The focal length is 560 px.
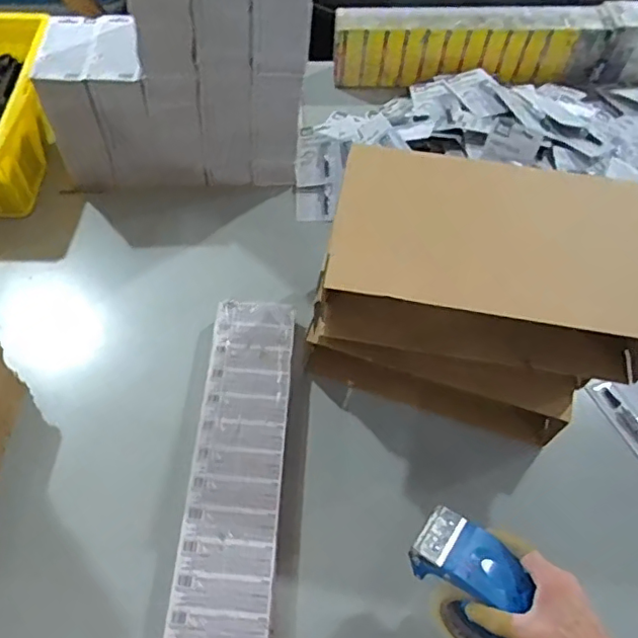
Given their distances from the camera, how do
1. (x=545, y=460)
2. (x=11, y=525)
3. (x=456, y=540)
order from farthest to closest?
(x=545, y=460), (x=11, y=525), (x=456, y=540)

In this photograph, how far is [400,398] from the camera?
767 mm

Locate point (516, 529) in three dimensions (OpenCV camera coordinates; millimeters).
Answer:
(251, 269, 715)

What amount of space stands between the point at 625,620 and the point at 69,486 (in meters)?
0.712

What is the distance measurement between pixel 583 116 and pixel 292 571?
843mm

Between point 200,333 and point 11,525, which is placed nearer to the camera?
point 11,525

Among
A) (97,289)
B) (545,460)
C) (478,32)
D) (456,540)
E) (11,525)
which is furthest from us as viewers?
(478,32)

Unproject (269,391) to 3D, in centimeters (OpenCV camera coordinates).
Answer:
(-6.5, 9.6, 72.9)

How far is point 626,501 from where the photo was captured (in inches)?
28.75

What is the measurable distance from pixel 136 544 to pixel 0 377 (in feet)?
0.895

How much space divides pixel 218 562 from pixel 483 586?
0.926 ft

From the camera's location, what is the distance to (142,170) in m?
0.940

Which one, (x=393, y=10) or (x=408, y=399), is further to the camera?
(x=393, y=10)

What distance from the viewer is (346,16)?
108.0 cm

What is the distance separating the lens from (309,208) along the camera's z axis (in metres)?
0.957

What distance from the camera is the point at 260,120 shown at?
895mm

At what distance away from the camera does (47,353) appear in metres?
0.791

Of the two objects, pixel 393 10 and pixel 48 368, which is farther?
pixel 393 10

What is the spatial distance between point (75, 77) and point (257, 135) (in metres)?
0.274

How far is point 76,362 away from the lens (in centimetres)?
78.7

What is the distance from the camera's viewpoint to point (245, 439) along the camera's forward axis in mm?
694

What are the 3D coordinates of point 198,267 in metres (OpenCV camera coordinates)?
(-0.184, -0.076, 0.861)

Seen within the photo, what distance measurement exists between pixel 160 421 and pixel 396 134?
24.46 inches
